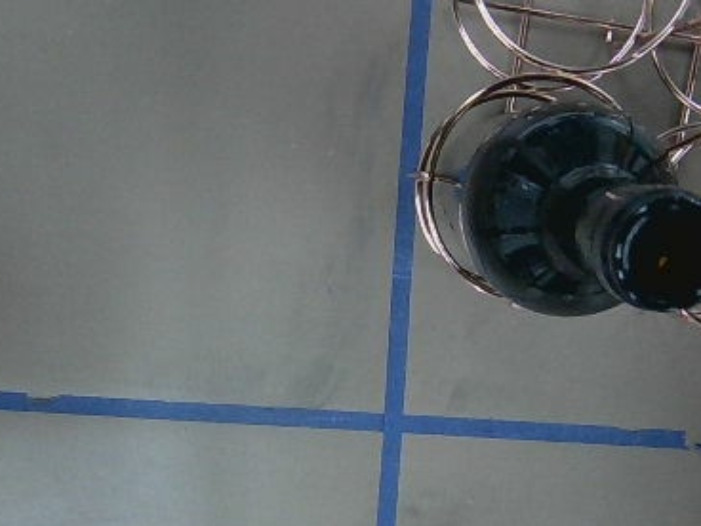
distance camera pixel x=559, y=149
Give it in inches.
I'd estimate 10.8 in.

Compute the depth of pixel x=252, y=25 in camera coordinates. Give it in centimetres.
Its depth is about 44.1 cm.

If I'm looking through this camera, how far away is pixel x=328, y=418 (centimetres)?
It's roughly 45.7 cm from the lens.

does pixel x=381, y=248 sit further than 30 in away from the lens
No.

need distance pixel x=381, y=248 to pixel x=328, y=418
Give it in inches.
About 3.7 in, straight-line.

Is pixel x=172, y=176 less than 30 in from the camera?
Yes.

